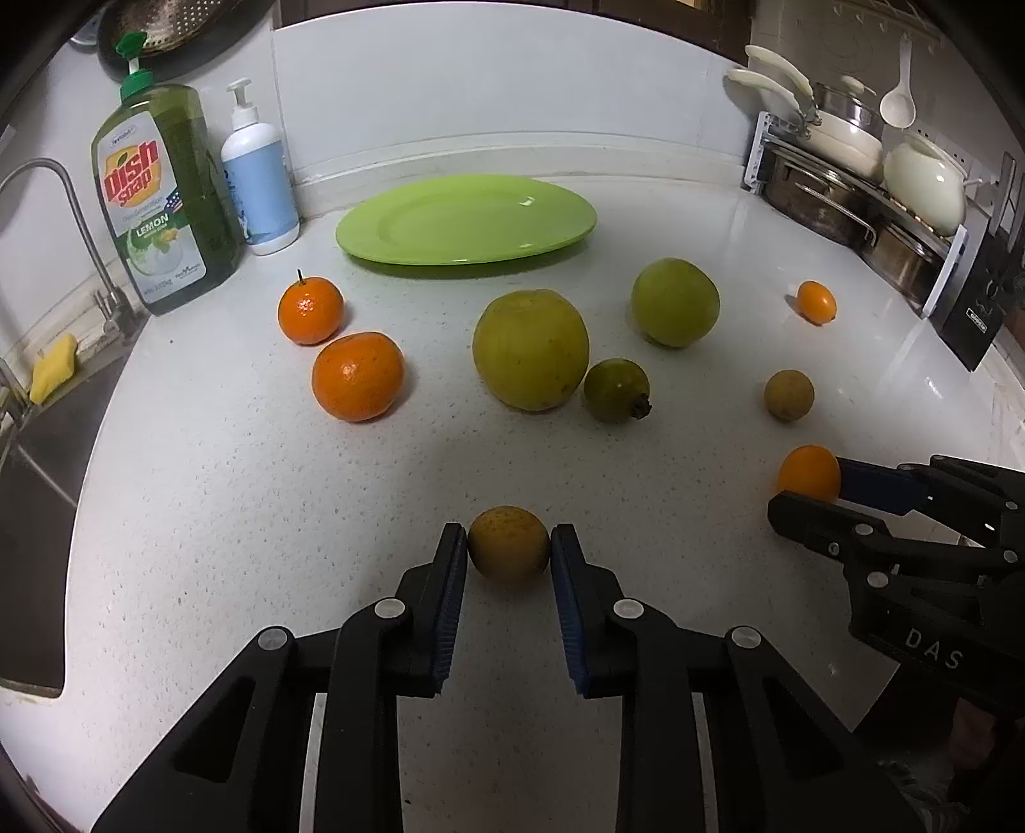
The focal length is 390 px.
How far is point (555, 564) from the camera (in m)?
0.107
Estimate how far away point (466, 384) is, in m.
0.188
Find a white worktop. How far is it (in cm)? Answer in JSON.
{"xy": [223, 512], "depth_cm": 14.0}
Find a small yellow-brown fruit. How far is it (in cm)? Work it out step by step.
Pixel: (508, 543)
Endpoints: (508, 505), (508, 587)
Apparent size = 587 − 505 = 82 px
Actual size ≈ 2.6 cm
Distance = focal length × actual size / apparent size = 390 × 2.6 / 82 = 12.4 cm
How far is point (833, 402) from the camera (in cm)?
18.6
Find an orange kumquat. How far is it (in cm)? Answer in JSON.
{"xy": [809, 474], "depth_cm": 12.6}
